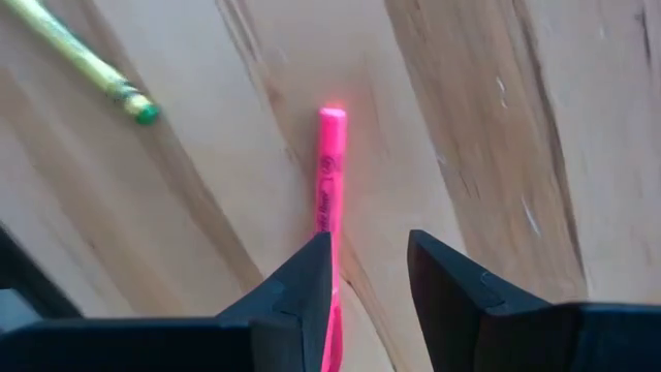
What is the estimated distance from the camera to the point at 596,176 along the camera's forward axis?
4.85 inches

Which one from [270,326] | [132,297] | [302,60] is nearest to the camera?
[270,326]

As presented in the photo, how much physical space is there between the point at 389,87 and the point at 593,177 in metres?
0.083

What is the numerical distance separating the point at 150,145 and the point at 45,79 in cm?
4.5

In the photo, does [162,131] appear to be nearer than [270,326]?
No

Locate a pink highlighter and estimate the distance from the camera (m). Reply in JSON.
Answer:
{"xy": [328, 196], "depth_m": 0.128}

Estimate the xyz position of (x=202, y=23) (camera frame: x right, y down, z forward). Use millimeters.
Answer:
(-47, -57, 117)

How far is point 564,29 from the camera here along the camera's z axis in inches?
4.24

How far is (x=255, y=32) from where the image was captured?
0.381 ft

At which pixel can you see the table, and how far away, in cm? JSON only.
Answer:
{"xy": [496, 124], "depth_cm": 12.0}

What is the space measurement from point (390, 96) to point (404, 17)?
26 mm

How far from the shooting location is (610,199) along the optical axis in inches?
4.95

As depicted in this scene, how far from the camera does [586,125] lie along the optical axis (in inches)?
4.62

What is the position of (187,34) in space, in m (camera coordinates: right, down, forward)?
(-0.053, -0.054, 0.118)

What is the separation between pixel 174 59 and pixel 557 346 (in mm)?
136

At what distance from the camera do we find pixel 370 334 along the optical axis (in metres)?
0.157

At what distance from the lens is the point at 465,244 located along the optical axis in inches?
5.40

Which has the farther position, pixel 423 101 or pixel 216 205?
pixel 216 205

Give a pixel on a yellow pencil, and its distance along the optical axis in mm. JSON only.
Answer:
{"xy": [84, 62], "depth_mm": 123}

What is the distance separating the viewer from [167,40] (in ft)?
0.392
